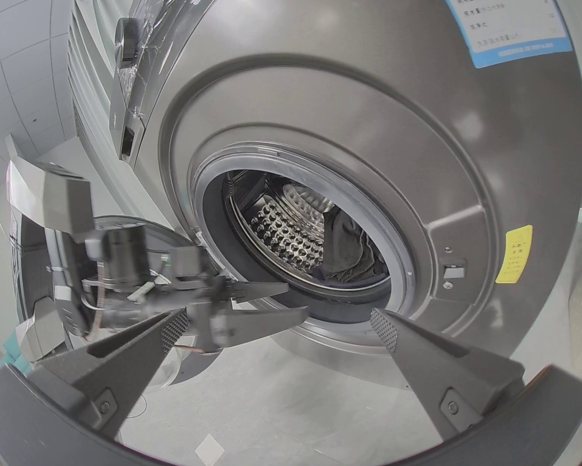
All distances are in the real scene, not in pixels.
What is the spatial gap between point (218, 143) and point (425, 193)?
0.617 ft

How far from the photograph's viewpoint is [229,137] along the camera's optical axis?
16.8cm

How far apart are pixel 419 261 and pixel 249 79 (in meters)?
0.195

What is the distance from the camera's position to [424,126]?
0.283ft

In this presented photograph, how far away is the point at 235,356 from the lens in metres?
0.740

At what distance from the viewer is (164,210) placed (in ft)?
1.251

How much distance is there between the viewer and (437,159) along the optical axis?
9.5 centimetres

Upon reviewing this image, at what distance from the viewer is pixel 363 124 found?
10.5 cm

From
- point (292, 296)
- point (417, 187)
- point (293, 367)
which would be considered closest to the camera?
point (417, 187)

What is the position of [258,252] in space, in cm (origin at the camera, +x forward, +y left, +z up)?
(41.7, 7.0, -4.2)

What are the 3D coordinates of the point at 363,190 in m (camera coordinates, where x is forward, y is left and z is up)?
(0.138, -0.053, 0.030)

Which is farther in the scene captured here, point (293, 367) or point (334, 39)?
point (293, 367)

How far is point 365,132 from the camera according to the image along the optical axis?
0.355 ft

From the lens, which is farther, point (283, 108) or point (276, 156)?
point (276, 156)

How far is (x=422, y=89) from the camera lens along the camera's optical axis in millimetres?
73

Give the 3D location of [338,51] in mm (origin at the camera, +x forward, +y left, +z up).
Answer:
(78, -27, 94)

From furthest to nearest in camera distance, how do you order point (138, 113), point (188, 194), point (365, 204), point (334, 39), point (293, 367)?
point (293, 367) > point (188, 194) > point (138, 113) > point (365, 204) > point (334, 39)

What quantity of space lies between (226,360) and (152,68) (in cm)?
94.2

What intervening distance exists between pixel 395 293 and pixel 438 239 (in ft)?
0.263

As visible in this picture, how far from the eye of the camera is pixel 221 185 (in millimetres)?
261

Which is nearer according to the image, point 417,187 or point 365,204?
point 417,187

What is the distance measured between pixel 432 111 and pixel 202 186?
0.812 ft

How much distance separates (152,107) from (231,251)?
0.890 feet
